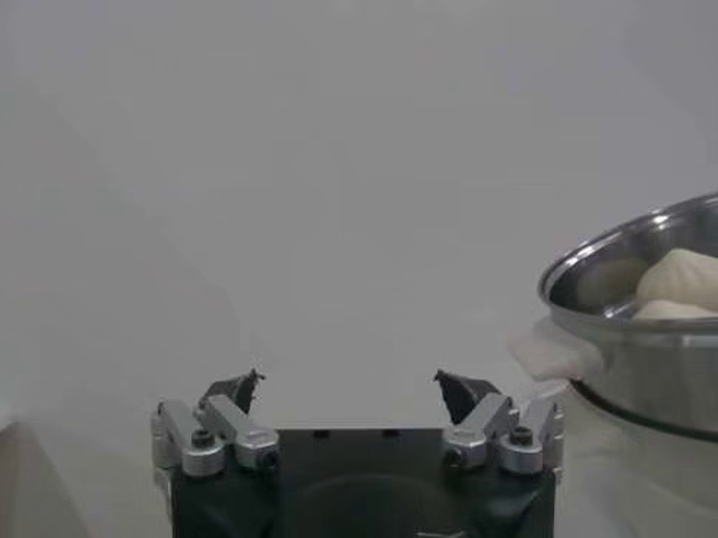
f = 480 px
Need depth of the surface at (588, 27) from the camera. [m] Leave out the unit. 0.593
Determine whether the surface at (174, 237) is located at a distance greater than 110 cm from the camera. no
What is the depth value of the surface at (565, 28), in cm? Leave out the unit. 59.1
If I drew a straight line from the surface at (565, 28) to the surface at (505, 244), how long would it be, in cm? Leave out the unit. 26.6
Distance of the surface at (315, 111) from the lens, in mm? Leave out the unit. 591
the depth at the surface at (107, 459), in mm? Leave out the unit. 658
